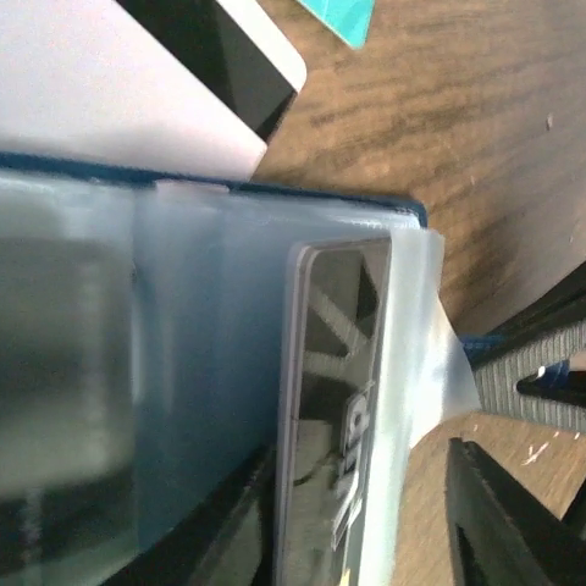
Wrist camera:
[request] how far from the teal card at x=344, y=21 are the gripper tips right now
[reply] About 90mm straight-line.
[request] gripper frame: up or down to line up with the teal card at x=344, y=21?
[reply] It's up.
